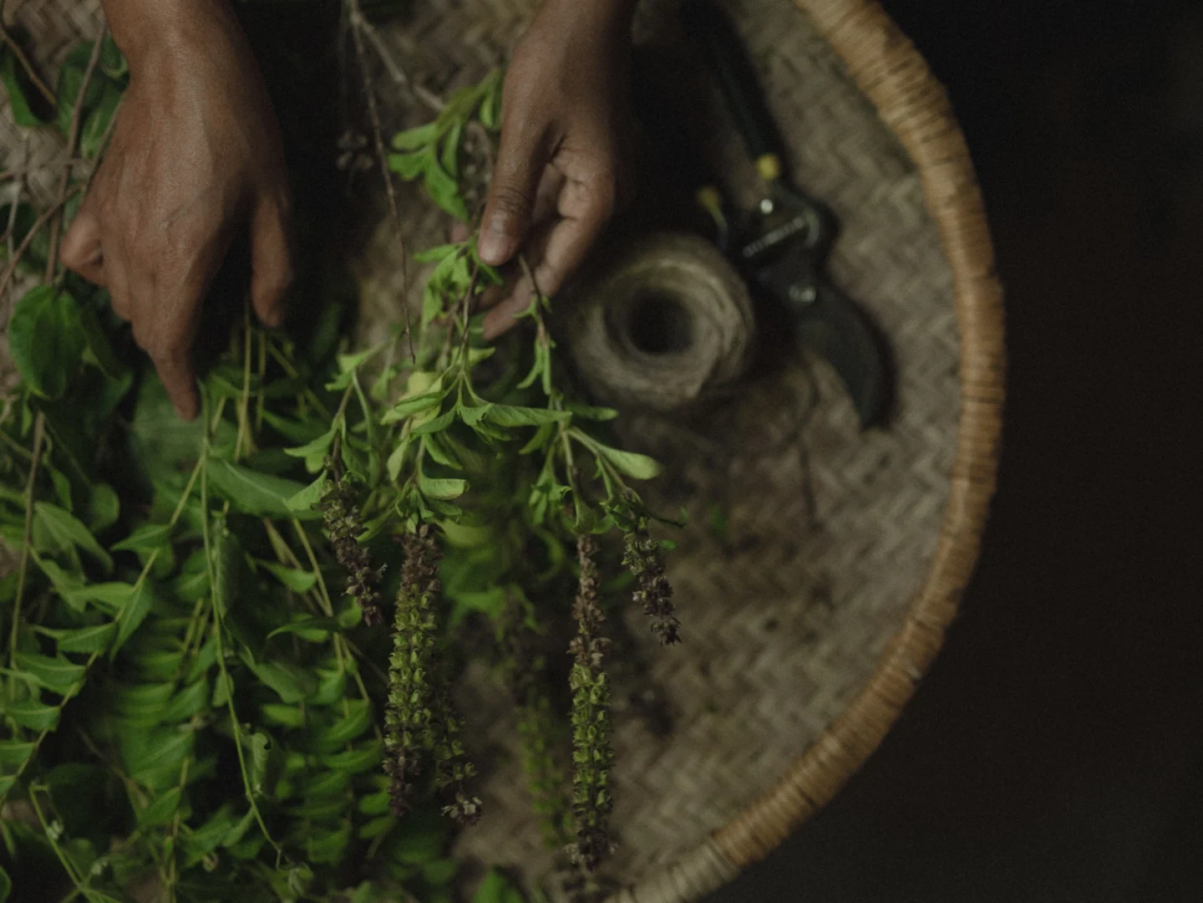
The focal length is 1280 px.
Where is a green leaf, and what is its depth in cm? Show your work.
Pixel: (46, 339)
Edge pixels: (43, 286), (48, 397)
Apparent span = √((48 − 43)² + (397 − 286)²) = 111 px
Physical span ≈ 4.7 cm
Distance from the camera = focal length × physical span / apparent span = 1280 × 4.7 / 111 = 54.2 cm
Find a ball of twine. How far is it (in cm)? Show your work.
Pixel: (661, 323)
Edge pixels: (576, 366), (743, 282)
Apparent span = √((743 − 576)² + (366 − 282)²) = 187 px
Physical span ≈ 8.5 cm
Distance from the camera = focal length × physical span / apparent span = 1280 × 8.5 / 187 = 58.2 cm
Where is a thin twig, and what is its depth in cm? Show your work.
Pixel: (27, 531)
Edge pixels: (11, 664), (40, 410)
Apparent span = √((40 − 11)² + (664 − 410)²) = 256 px
Physical span ≈ 11.0 cm
Distance from the camera = focal length × physical span / apparent span = 1280 × 11.0 / 256 = 55.0 cm
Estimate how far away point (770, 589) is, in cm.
61.4
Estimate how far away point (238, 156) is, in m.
0.519
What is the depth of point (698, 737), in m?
0.615
